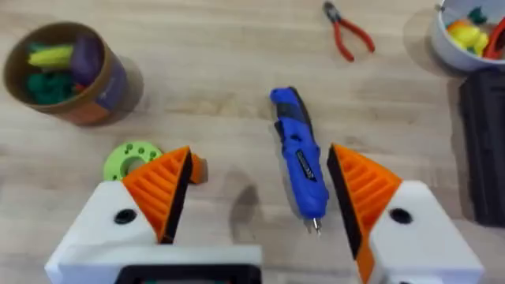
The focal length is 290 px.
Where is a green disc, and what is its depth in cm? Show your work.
Location: (136, 150)
Edges: (103, 172), (151, 144)
Span in pixels = √((151 − 103)² + (172 − 144)²) = 56 px
Physical span ≈ 7.8 cm
Distance from the camera = focal length × physical span / span in pixels = 290 × 7.8 / 56 = 40.4 cm
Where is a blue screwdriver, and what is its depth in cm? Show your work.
Location: (293, 125)
Edges: (283, 88), (320, 219)
Span in pixels = √((320 − 283)² + (219 − 88)²) = 136 px
Physical span ≈ 19.9 cm
Distance from the camera = focal length × physical span / span in pixels = 290 × 19.9 / 136 = 42.4 cm
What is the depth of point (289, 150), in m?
0.41
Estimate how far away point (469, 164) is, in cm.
43.7
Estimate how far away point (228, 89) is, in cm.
48.5
